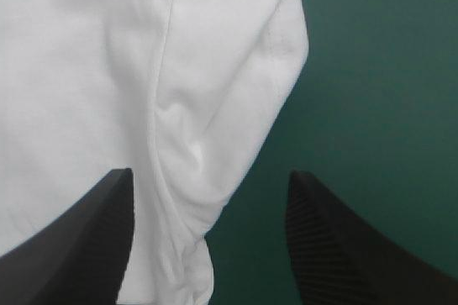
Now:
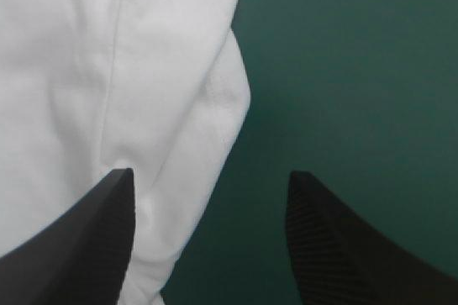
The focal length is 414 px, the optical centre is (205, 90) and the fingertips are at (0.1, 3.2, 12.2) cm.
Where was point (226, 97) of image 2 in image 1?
[283, 48]
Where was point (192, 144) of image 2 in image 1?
[246, 94]
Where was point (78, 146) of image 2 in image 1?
[133, 88]
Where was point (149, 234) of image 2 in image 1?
[199, 178]
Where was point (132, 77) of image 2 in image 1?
[190, 21]
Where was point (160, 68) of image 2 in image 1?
[220, 13]
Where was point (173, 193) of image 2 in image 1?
[225, 140]
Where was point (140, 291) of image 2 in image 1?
[188, 231]
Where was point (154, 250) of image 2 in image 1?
[203, 193]
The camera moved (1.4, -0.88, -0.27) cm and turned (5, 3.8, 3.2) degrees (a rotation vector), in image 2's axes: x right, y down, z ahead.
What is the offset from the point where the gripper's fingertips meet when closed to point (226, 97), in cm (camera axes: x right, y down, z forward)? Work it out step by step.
Same point in image 1: (283, 48)
Lens distortion: small
Without the rotation = (283, 48) rotated by (-5, -3.8, -3.2) degrees = (253, 81)
Shift in x = 253 - 226 = 27 px
Pixels from centre = 253 - 205 = 48 px
Depth = (focal length * move right - pixels from centre * move ahead) / shift = (414 * 1.4 - 48 * (-0.27)) / 27 = (579.6 - (-12.96)) / 27 = 592.56 / 27 = 21.9 cm
Right of the camera = (x - centre x) * depth / focal length = (226 - 205) * 21.9 / 414 = 1.1 cm
Down from the camera = (y - centre y) * depth / focal length = (97 - 90) * 21.9 / 414 = 0.4 cm
Offset = (right, down, depth) - fingertips = (1.1, 0.4, 21.9) - (0.1, 3.2, 12.2) = (1.0, -2.8, 9.7) cm
Between the fingers? no
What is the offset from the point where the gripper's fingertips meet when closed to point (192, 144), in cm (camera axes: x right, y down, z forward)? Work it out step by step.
Same point in image 1: (246, 94)
Lens distortion: small
Without the rotation = (246, 94) rotated by (-5, -3.8, -3.2) degrees = (220, 129)
Shift in x = 220 - 192 = 28 px
Pixels from centre = 220 - 205 = 15 px
Depth = (focal length * move right - pixels from centre * move ahead) / shift = (414 * 1.4 - 15 * (-0.27)) / 28 = (579.6 - (-4.05)) / 28 = 583.65 / 28 = 20.8 cm
Right of the camera = (x - centre x) * depth / focal length = (192 - 205) * 20.8 / 414 = -0.7 cm
Down from the camera = (y - centre y) * depth / focal length = (144 - 90) * 20.8 / 414 = 2.7 cm
Offset = (right, down, depth) - fingertips = (-0.7, 2.7, 20.8) - (0.1, 3.2, 12.2) = (-0.8, -0.5, 8.6) cm
Between the fingers? no
